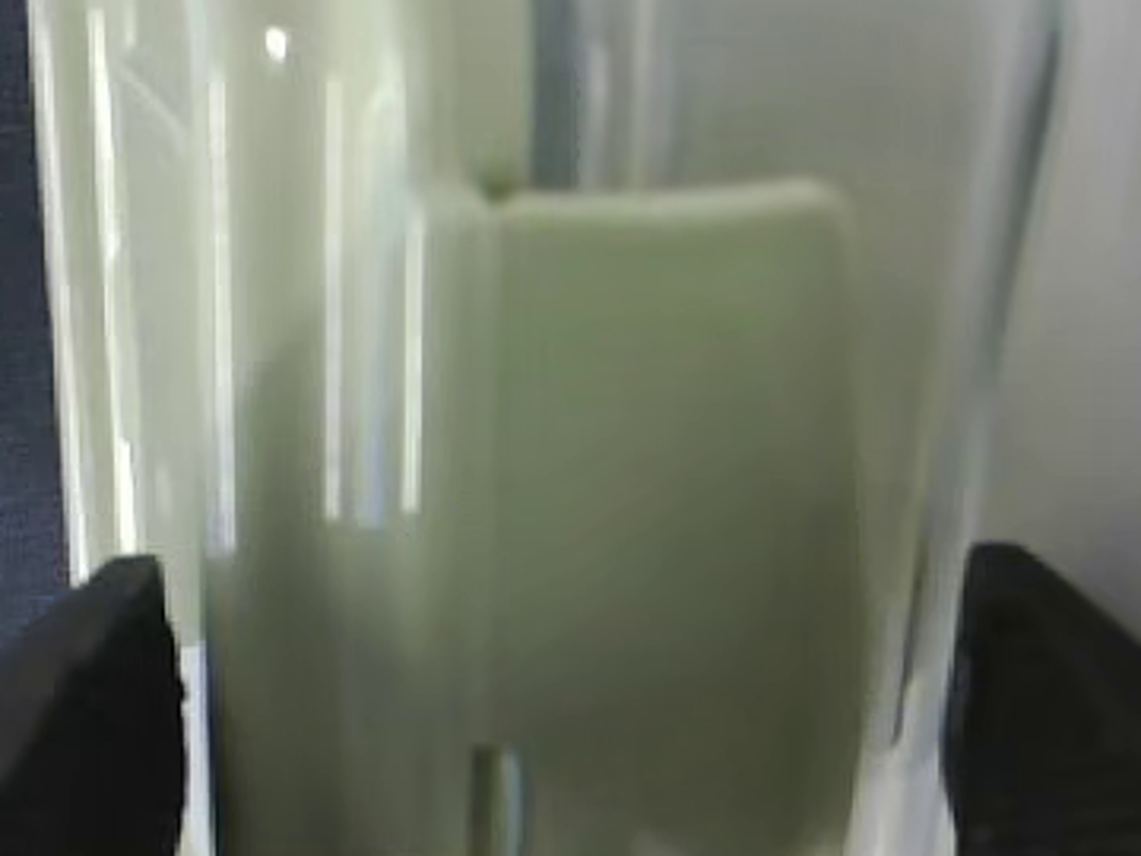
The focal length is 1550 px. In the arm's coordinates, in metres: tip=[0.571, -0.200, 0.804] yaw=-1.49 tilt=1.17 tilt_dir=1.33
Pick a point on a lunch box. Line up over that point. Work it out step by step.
Lunch box: pixel (527, 451)
Going straight down, the gripper lands at: (553, 655)
Gap right in the image ≈ 0.032 m
Gap up in the image ≈ 0.023 m
Image right, in the arm's axes = (cos(yaw), sin(yaw)) = (cos(-1.49), sin(-1.49)) = (0.081, -0.997)
Image up, in the arm's axes = (-sin(yaw), cos(yaw)) = (0.997, 0.081)
Move = gap right * image right + gap up * image up = 0.032 * (0.081, -0.997) + 0.023 * (0.997, 0.081) = (0.026, -0.030) m
Goal = tip + move = (0.571, -0.200) + (0.026, -0.030) = (0.597, -0.230) m
Length of the move = sqrt(0.026^2 + (-0.030)^2) = 0.040 m
Lined up before the move (within 0.02 m)? 0.040 >= 0.02, so no
